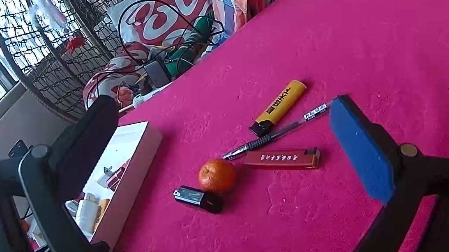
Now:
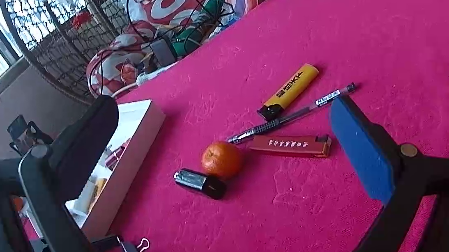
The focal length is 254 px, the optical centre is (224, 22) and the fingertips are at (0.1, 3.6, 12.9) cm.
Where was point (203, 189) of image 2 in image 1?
[202, 205]
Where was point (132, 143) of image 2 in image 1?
[132, 164]
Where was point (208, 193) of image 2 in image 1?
[207, 208]
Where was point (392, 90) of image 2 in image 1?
[378, 98]
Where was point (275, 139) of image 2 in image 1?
[266, 154]
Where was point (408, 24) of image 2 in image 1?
[396, 31]
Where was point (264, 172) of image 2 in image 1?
[258, 185]
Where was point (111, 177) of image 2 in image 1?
[114, 197]
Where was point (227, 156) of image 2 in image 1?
[222, 172]
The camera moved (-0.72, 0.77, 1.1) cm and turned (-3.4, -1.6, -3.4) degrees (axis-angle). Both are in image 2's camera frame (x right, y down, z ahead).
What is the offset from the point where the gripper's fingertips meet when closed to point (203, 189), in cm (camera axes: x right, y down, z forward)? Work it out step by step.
Same point in image 1: (202, 205)
Lens distortion: too large to triangulate
Depth by eye ≈ 19.5 cm
Right of the camera ≈ -1.9 cm
Down from the camera ≈ 15.4 cm
Offset = (right, down, depth) - fingertips = (-1.9, 15.4, 19.5) - (0.1, 3.6, 12.9) = (-2.0, 11.8, 6.6) cm
If I closed now, would that point be between the fingertips? no
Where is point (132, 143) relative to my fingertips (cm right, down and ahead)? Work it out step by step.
Same point in image 1: (132, 164)
Lens distortion: too large to triangulate
Depth by eye ≈ 31.7 cm
Right of the camera ≈ -13.1 cm
Down from the camera ≈ 17.5 cm
Offset = (right, down, depth) - fingertips = (-13.1, 17.5, 31.7) - (0.1, 3.6, 12.9) = (-13.2, 13.9, 18.8) cm
If I closed now, would that point be between the fingertips? no
